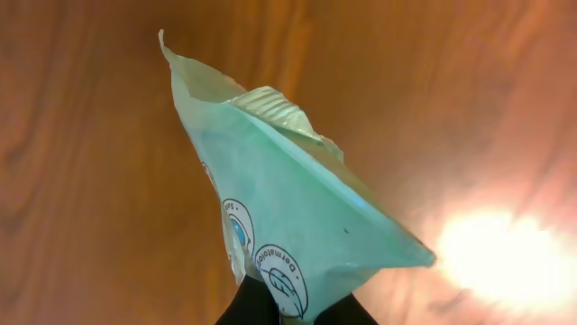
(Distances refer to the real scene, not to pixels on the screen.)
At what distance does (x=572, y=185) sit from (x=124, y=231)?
0.423 m

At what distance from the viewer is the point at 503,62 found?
0.805 feet

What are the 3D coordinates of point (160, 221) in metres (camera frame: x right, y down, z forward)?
(-0.129, 0.062, 0.298)

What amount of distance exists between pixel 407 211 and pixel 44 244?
38.1 cm

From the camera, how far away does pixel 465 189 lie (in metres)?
0.261

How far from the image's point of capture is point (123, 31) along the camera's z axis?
0.917ft

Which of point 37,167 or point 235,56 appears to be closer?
point 235,56

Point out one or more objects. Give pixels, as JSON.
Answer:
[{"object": "mint-green packet", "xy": [297, 208]}]

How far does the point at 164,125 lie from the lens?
286 mm

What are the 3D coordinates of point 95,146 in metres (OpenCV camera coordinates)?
(-0.195, -0.015, 0.296)

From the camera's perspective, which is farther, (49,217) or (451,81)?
(49,217)

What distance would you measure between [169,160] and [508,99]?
0.314 m

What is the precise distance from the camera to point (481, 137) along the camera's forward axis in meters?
0.254

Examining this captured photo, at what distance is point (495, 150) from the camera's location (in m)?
0.254

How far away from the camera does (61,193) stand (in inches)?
12.10

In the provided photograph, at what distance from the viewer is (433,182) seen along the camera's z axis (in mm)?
263

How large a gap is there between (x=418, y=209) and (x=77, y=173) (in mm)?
342

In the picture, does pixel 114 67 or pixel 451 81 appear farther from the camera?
pixel 114 67
